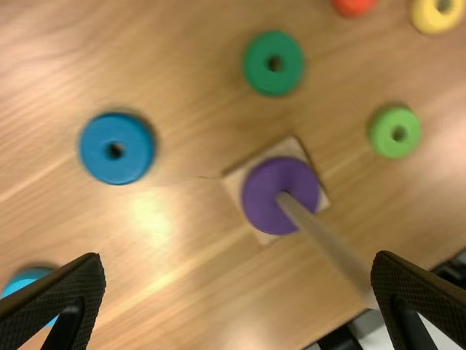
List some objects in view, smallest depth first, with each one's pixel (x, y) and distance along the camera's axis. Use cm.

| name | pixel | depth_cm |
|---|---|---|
| purple ring | [261, 189] | 26.5 |
| dark green ring | [274, 63] | 26.6 |
| blue ring | [116, 148] | 26.6 |
| yellow ring | [427, 17] | 26.7 |
| blue ring | [26, 277] | 27.3 |

